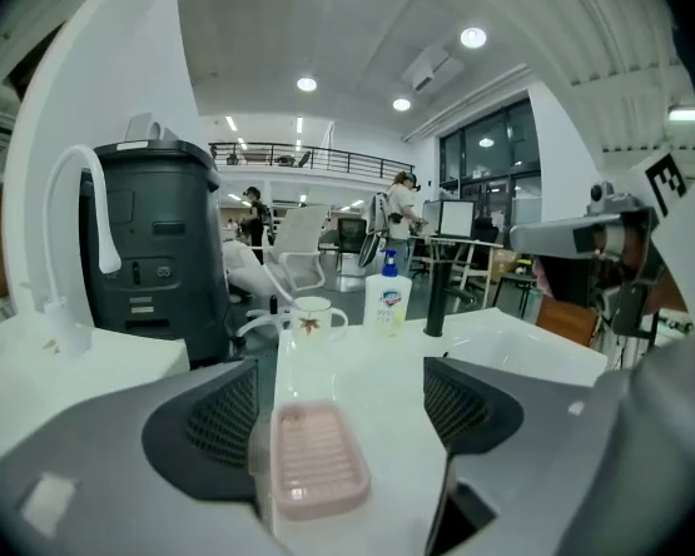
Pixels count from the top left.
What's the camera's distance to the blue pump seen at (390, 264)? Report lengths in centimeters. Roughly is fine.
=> Estimated at 36 centimeters.
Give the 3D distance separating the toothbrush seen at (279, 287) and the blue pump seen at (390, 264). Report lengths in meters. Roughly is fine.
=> Estimated: 0.21 meters.
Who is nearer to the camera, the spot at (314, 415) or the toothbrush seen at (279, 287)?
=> The spot at (314, 415) is closer to the camera.
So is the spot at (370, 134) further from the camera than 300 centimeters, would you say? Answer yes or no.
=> yes
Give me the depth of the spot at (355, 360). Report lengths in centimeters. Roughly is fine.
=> Roughly 33 centimeters from the viewpoint.
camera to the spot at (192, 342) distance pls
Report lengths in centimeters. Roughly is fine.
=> I'd say 62 centimeters.
